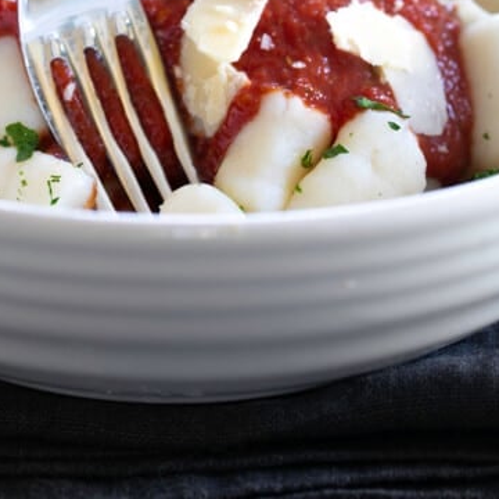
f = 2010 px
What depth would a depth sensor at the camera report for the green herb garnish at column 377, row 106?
It's roughly 33.5 centimetres from the lens.
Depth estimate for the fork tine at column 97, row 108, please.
About 33.6 centimetres from the camera.
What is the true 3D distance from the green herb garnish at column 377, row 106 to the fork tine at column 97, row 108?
About 4.7 centimetres apart.
